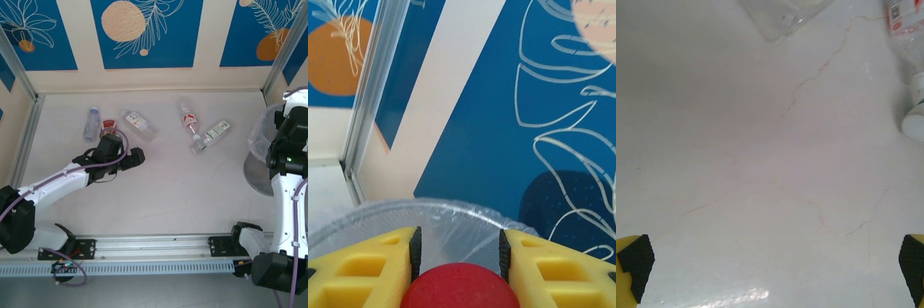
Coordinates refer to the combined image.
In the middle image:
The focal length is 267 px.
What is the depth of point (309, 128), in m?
0.550
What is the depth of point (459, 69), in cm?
35.1
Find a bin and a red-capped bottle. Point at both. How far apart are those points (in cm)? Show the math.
Bin: at (369, 220), depth ≈ 20.8 cm
Red-capped bottle: at (459, 288), depth ≈ 6.7 cm
Gap in the image plane ≈ 7.2 cm
Depth gap = 20.8 − 6.7 = 14.1 cm
Distance = √(gap in the image plane² + depth gap²) = √(7.2² + 14.1²) = 15.8 cm
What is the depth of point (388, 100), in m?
0.518
